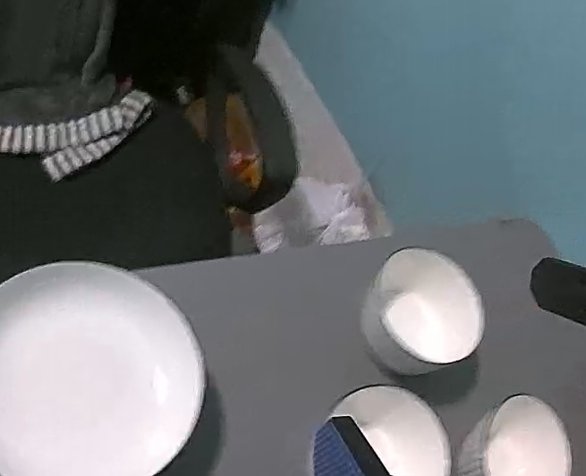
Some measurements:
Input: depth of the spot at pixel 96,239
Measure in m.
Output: 0.700 m
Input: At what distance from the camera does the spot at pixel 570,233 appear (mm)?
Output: 635 mm
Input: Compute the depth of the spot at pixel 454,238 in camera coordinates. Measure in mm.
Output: 597 mm
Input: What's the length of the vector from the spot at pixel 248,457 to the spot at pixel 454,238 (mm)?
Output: 336 mm
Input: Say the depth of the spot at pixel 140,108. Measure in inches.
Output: 31.9 in
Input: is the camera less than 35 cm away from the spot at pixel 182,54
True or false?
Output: False
